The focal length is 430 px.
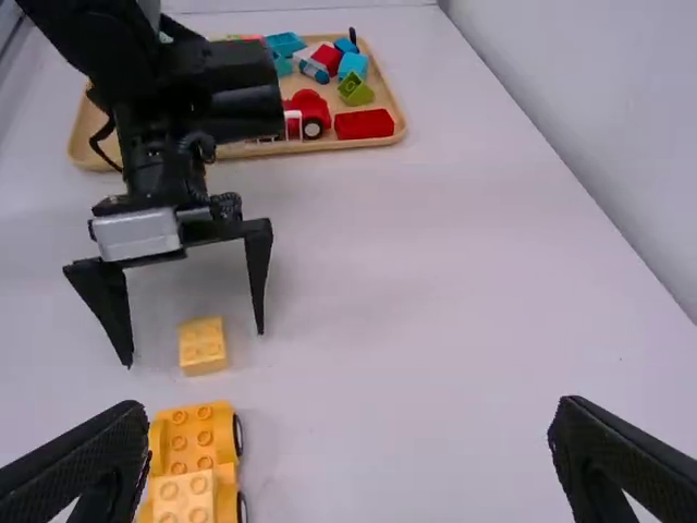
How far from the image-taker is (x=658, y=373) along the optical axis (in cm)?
34.5

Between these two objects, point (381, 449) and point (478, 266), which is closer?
point (381, 449)

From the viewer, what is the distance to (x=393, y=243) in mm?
413

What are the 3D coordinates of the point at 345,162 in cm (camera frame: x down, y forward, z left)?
(-11.7, 48.3, 0.5)

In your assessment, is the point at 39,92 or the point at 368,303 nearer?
the point at 368,303

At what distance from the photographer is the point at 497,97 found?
0.59m

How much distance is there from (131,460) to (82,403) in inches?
10.48

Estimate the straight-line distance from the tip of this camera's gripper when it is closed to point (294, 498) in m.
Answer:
0.21

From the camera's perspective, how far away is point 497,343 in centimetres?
35.2

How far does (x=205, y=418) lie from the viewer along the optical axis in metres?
0.28

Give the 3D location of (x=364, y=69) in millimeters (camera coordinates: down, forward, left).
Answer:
(-263, 568, -19)

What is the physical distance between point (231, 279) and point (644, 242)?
419mm

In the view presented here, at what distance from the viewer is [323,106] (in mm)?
500

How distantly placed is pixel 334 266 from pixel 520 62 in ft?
1.45

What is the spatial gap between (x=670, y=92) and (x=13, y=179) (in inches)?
25.81

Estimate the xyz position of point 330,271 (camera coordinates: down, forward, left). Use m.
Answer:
(0.005, 0.387, 0.018)

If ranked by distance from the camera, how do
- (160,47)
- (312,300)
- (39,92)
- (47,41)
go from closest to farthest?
(160,47) < (312,300) < (39,92) < (47,41)

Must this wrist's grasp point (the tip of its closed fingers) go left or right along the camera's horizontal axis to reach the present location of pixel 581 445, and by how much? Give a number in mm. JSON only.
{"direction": "right", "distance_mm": 45}

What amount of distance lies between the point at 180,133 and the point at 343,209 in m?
0.19

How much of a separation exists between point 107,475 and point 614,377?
0.37 metres

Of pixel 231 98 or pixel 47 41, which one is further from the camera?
pixel 47 41

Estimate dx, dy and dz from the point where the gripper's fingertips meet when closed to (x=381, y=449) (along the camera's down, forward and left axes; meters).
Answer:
(0.092, 0.200, -0.021)

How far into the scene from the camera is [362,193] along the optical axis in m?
0.45

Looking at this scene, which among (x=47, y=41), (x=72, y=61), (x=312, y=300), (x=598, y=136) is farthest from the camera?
(x=47, y=41)

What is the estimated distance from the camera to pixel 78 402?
0.995 feet

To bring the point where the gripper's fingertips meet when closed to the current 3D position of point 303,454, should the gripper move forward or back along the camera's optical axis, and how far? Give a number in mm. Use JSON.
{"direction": "forward", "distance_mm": 195}

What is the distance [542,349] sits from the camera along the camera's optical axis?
0.35 meters
